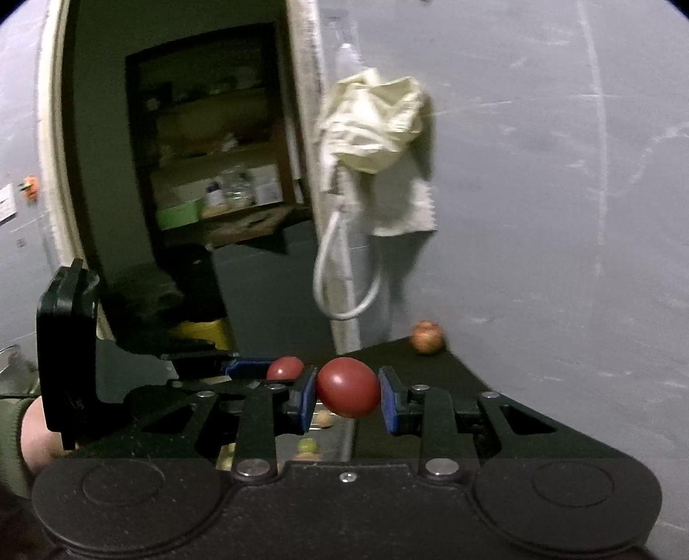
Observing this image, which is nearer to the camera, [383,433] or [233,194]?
[383,433]

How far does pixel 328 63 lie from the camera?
655 millimetres

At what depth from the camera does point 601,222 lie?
250 millimetres

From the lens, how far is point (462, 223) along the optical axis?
50.0 cm

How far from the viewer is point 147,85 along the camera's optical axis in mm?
1443

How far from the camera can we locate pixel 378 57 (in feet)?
1.880

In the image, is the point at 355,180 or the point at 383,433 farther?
the point at 355,180

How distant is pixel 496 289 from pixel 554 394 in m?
0.182

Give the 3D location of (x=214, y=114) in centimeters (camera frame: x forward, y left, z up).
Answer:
(170.7, 86.7, 116.8)

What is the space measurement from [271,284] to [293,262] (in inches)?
4.67

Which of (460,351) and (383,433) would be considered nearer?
(383,433)

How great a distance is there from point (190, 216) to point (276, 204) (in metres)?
0.552

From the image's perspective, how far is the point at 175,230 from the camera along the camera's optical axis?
183.3 centimetres

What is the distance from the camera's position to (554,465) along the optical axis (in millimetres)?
48

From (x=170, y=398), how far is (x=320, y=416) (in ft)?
1.116

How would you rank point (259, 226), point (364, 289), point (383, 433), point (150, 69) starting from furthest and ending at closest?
point (150, 69) > point (259, 226) > point (364, 289) > point (383, 433)

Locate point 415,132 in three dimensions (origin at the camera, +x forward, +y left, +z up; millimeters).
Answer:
(486, -113, 274)

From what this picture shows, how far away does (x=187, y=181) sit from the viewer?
6.060 feet

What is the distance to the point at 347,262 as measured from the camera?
0.882m

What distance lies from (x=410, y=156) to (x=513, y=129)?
26.7 centimetres

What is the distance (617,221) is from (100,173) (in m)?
2.263

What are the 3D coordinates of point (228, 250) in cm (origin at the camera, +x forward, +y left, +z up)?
(113.5, 44.8, 16.9)

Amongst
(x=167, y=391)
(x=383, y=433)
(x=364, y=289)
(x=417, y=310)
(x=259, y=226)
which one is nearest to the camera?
(x=167, y=391)
